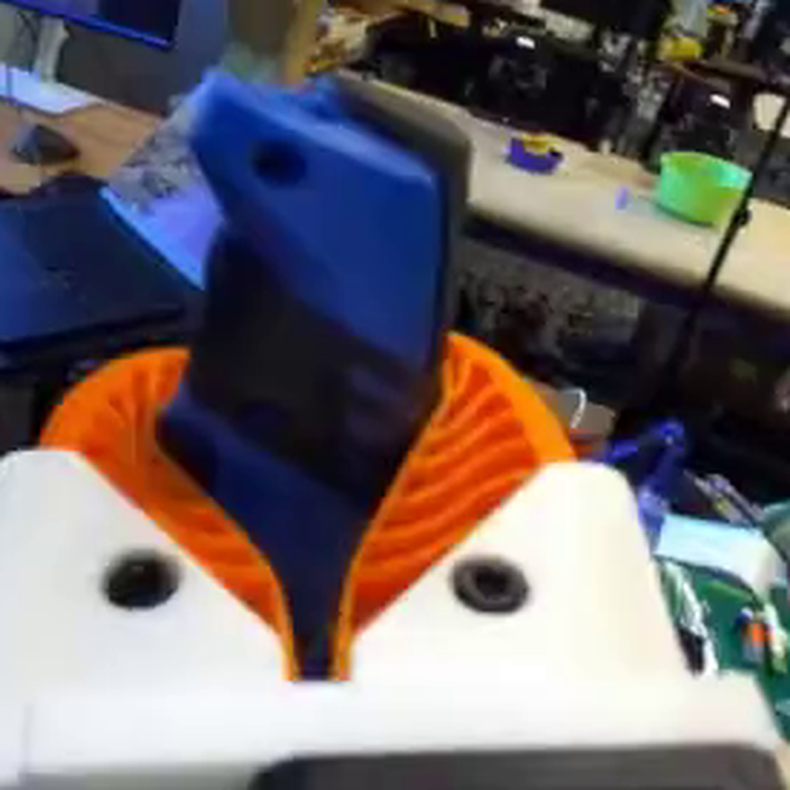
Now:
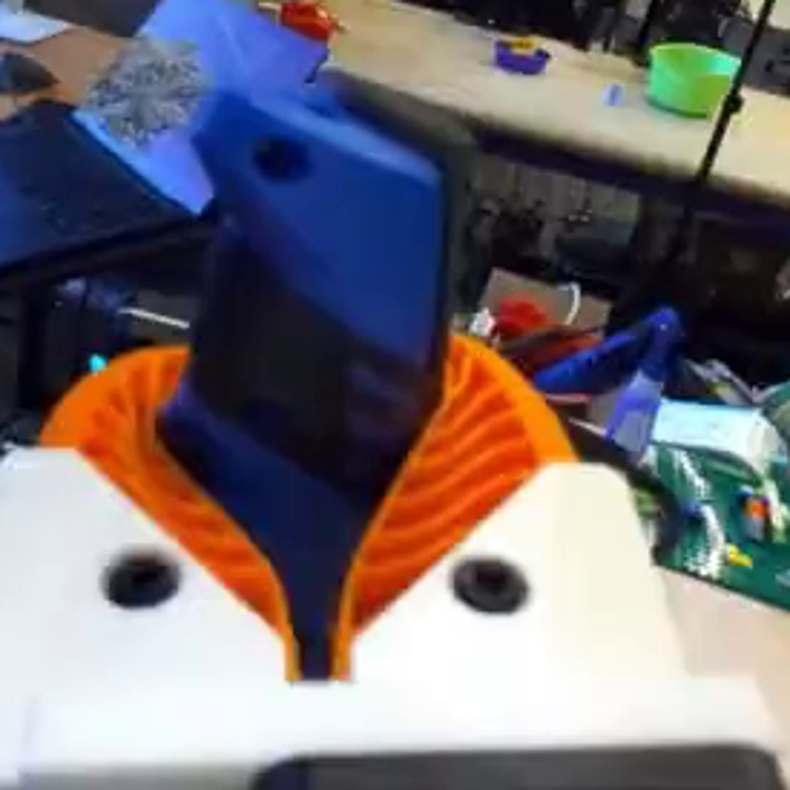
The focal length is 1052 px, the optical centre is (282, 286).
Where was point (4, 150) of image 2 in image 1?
[30, 223]
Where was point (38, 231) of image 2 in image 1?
[62, 308]
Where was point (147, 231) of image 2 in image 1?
[168, 314]
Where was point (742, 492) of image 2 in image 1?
[742, 615]
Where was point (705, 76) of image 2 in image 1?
[714, 186]
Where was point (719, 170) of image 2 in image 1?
[724, 280]
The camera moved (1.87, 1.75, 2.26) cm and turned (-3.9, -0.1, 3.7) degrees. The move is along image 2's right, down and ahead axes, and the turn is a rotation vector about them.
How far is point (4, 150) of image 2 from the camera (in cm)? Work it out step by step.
Match in image 1: (30, 223)
Lens distortion: small
With the camera's turn undone = (30, 223) rotated by (3.9, 0.1, -3.7) degrees = (25, 167)
Parallax in x = 25 − 4 = 21 px
Pixels from centre = 25 − 282 = -257 px
Depth = (focal length × move right − pixels from centre × move ahead) ÷ parallax = (1052 × 1.87 − (-257) × 2.26) ÷ 21 = (1967.24 − (-580.82)) ÷ 21 = 2548.06 ÷ 21 = 121.3 cm
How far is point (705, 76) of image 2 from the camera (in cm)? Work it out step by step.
Match in image 1: (714, 186)
Lens distortion: small
With the camera's turn undone = (714, 186) rotated by (3.9, 0.1, -3.7) degrees = (711, 85)
Parallax in y = 85 − 76 = 9 px, too small to triangulate
Estimated depth ≈ 230.4 cm
